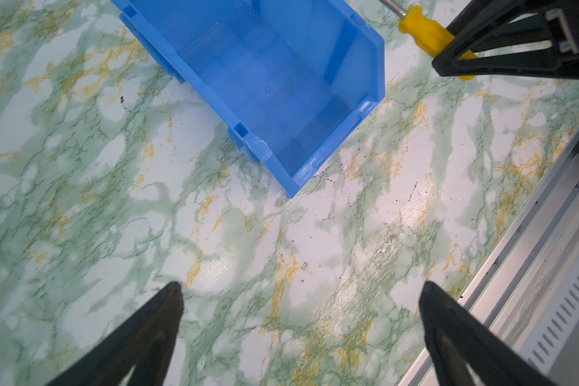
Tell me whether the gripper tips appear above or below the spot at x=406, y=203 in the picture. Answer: In the picture, the gripper tips are below the spot at x=406, y=203.
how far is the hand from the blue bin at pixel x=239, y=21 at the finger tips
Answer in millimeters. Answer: Distance is 335 mm.
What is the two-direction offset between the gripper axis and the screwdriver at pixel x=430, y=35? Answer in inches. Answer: The gripper should go 3.8 in to the right and 3.3 in up.
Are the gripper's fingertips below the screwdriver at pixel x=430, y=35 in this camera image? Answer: Yes.
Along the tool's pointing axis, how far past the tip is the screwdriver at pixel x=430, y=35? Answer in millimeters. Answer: Roughly 122 mm.
